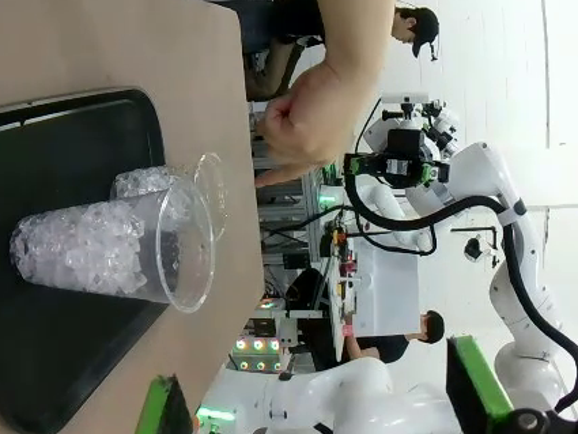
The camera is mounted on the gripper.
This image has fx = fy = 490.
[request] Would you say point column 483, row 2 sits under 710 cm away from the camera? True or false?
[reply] True
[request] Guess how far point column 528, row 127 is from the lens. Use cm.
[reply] ~321.8 cm
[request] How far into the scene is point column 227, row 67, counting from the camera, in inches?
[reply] ~33.3 in
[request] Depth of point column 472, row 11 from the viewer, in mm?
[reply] ~3115 mm
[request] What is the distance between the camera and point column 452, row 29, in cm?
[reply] ~319.9 cm
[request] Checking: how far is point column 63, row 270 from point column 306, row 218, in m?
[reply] ~2.242 m
